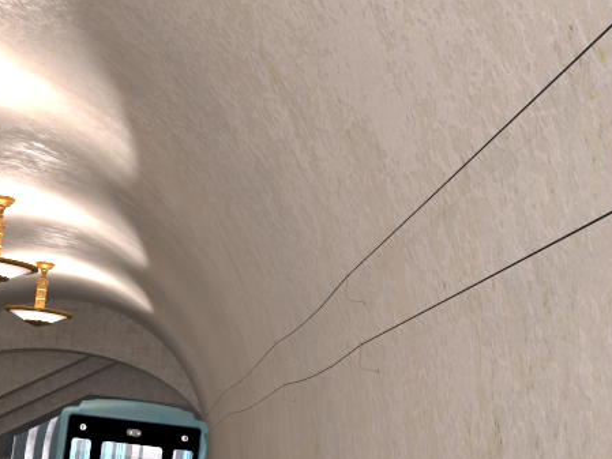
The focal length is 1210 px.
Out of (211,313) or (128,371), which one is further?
(128,371)

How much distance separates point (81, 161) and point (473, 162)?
7.82m

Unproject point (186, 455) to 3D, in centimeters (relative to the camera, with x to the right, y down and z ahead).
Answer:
(-171, 323, 1721)

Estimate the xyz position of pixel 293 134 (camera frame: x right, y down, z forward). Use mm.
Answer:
(-46, -345, 4384)

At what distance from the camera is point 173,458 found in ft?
56.4

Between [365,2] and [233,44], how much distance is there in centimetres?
162

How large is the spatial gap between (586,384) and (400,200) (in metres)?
1.24

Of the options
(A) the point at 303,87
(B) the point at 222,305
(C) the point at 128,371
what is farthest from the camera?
(C) the point at 128,371

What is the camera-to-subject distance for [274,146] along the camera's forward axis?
481 centimetres

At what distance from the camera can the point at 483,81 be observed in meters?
2.38

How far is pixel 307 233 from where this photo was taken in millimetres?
4910

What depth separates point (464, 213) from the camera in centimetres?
273

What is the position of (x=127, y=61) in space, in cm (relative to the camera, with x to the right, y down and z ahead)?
(-94, -89, 633)

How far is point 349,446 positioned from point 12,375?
62.7 ft

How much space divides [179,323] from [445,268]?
43.2 ft

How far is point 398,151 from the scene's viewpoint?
315cm

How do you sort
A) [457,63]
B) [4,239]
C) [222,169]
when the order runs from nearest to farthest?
[457,63] < [222,169] < [4,239]

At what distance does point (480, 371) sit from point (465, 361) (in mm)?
131

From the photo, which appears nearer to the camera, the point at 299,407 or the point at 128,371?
the point at 299,407

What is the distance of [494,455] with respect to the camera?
272cm

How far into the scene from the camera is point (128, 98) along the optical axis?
705cm

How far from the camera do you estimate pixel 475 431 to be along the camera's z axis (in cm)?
287

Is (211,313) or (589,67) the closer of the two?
(589,67)
